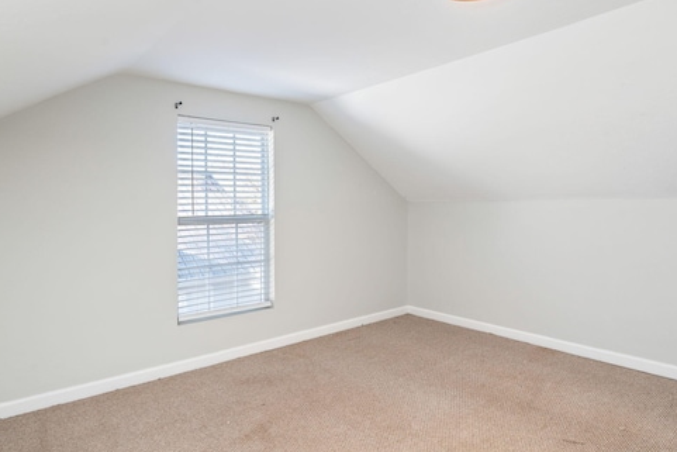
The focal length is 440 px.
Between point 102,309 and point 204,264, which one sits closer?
point 102,309

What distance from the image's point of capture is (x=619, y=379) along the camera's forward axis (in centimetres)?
296

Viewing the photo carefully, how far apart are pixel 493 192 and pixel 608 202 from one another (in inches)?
33.5

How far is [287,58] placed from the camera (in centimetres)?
254

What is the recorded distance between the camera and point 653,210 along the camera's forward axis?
3.04m

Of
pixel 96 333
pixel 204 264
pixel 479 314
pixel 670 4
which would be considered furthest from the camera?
pixel 479 314

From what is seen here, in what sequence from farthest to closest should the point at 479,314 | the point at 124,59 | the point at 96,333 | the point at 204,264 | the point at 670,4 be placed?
1. the point at 479,314
2. the point at 204,264
3. the point at 96,333
4. the point at 124,59
5. the point at 670,4

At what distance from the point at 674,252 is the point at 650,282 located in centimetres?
25

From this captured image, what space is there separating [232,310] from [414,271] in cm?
203

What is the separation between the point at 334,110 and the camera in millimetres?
3653

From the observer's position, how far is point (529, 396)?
8.90 ft

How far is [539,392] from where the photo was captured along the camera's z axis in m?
2.77

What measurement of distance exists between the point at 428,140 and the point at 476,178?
0.57 metres

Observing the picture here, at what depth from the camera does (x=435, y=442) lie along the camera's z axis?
7.18 feet

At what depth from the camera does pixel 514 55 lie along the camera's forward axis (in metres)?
2.40

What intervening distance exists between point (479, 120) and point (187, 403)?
2592mm

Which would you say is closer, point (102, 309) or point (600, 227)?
point (102, 309)

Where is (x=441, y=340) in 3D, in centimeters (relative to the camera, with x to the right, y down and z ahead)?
(87, 97, 379)

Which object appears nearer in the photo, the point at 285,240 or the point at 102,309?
the point at 102,309

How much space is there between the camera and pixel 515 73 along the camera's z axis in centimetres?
251

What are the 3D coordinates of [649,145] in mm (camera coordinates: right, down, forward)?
(1833, -475, 2628)

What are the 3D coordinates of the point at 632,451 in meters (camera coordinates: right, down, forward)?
(1.38, 1.06, 2.11)

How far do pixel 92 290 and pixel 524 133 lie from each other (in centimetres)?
296
